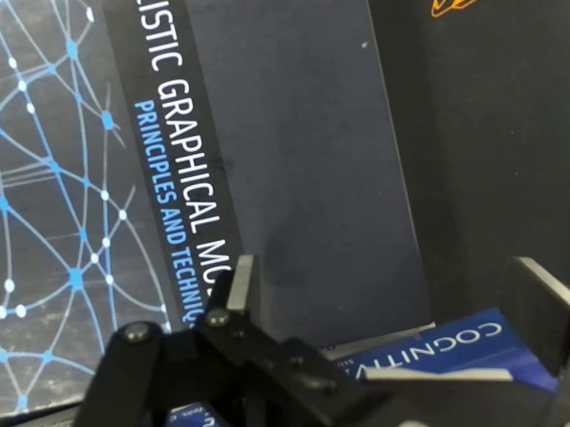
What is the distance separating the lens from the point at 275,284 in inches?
6.70

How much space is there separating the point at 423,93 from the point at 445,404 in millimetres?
164

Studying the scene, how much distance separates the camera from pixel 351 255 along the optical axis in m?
0.169

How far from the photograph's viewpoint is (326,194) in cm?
16.7

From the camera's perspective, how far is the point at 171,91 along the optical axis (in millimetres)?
166

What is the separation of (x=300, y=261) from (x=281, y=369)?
8.2cm

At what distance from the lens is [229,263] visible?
0.170m

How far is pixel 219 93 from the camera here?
165 mm

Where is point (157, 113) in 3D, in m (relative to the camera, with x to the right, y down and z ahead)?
(-0.047, -0.037, 0.166)

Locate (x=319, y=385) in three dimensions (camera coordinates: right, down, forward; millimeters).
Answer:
(7, 33, 84)

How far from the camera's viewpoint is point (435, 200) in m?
0.215

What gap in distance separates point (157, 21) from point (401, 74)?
0.371ft

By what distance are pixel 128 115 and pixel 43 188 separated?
0.141 feet

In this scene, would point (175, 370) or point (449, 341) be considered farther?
point (449, 341)

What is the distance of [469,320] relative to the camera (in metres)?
0.169

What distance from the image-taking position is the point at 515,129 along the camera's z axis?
212mm

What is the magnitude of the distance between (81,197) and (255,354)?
0.354ft

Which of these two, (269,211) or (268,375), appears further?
(269,211)

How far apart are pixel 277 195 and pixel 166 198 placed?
42 millimetres

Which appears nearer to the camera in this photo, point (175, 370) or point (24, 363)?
point (175, 370)

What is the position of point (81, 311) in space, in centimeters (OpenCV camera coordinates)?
(-7.8, 3.8, 17.2)
